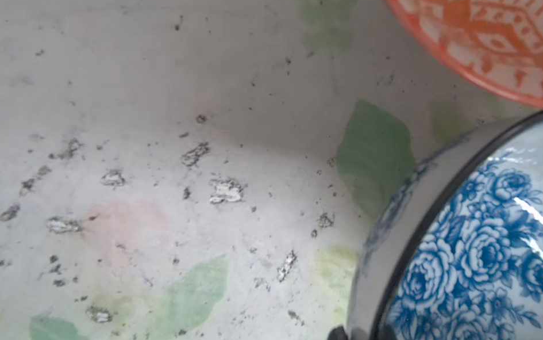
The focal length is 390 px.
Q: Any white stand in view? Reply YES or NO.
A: NO
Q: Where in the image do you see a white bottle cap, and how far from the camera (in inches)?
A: I'd need a view that shows the white bottle cap, and this one doesn't.
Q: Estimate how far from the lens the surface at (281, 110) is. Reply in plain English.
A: The camera depth at the surface at (281, 110) is 5.2 inches.
